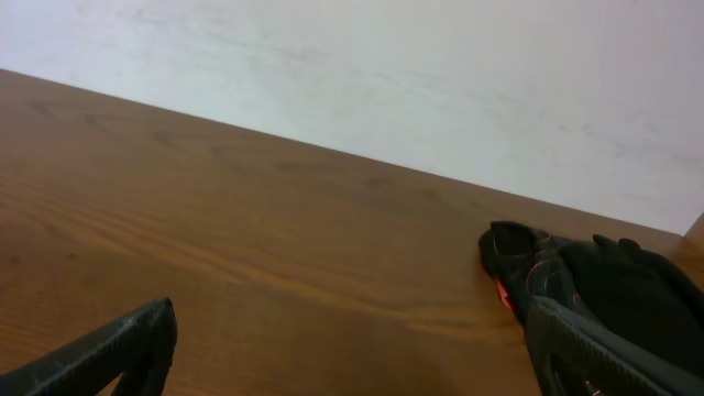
distance camera the surface at (301,213)
43.8cm
If you stretched a string from the surface at (301,213) straight to the surface at (163,349), how long would it be?
35.0cm
Between the surface at (182,190) and the surface at (359,110), what's the distance?
29.8cm
What distance separates the surface at (182,190) from the camera?
42.8cm
how far away is the surface at (255,51) from the camera in this shot
56.1cm
